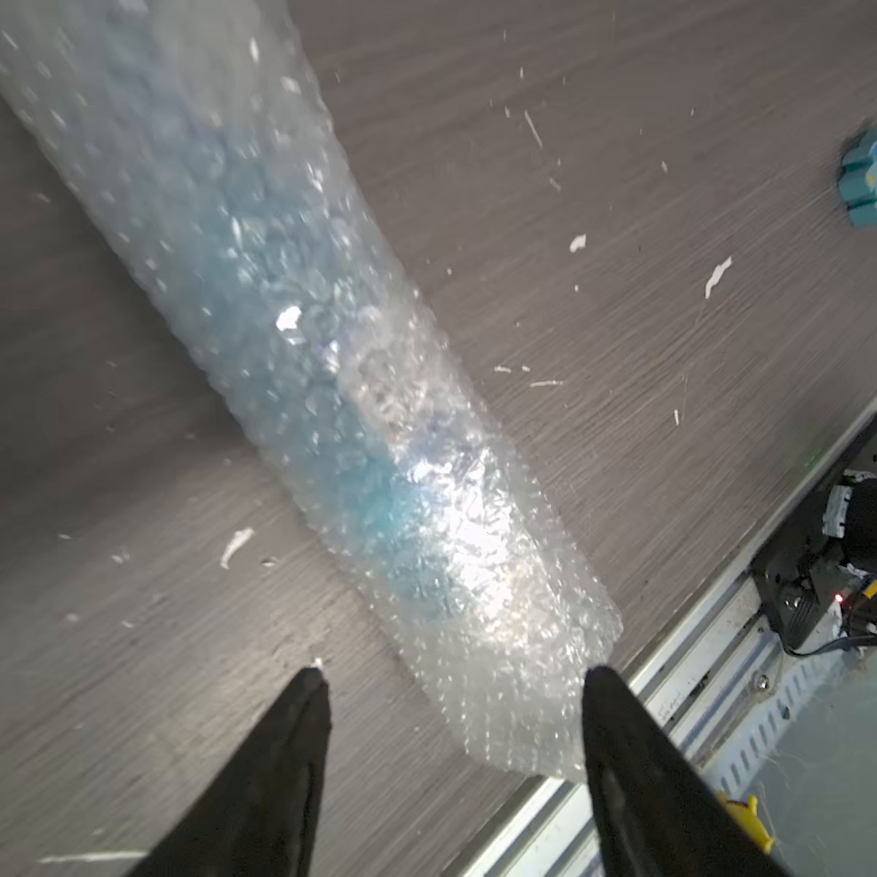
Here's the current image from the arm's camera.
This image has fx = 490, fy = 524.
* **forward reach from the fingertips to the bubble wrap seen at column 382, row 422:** 7 centimetres
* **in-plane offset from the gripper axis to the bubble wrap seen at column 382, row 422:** left 2 centimetres, up 2 centimetres
